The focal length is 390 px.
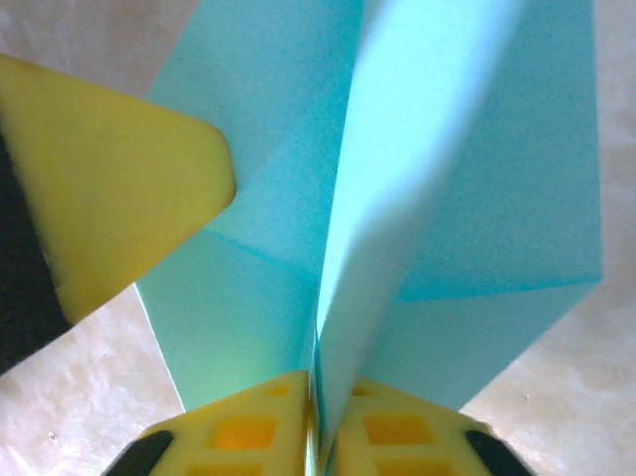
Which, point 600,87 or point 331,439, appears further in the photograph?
point 600,87

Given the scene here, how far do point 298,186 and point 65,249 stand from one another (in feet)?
0.287

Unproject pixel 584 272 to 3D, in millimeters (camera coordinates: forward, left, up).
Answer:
(112, -77, -10)

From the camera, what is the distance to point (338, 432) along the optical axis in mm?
64

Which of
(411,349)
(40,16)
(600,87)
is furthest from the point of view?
(40,16)

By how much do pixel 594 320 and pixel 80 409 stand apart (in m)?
0.237

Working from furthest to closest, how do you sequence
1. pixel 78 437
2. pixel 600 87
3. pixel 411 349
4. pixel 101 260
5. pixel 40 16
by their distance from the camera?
pixel 78 437, pixel 40 16, pixel 411 349, pixel 600 87, pixel 101 260

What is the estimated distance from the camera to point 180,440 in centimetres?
6.1

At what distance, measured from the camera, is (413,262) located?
5.05 inches

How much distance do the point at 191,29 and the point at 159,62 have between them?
1.20 inches

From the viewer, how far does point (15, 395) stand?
0.226 metres

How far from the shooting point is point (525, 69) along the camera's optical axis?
113 mm

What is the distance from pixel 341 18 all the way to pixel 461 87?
0.141ft

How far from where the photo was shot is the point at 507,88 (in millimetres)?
115

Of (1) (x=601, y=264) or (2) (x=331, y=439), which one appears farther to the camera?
(1) (x=601, y=264)

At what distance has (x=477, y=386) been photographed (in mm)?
126

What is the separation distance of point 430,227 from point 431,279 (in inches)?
0.66

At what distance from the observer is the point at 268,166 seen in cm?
13.2

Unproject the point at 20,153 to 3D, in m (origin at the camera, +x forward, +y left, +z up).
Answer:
(0.048, 0.036, 0.010)

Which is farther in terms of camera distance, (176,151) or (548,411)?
(548,411)

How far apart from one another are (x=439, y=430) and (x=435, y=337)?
0.067m

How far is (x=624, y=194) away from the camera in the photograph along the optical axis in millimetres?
107

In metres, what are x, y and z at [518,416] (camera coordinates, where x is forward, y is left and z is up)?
(0.123, -0.064, -0.057)
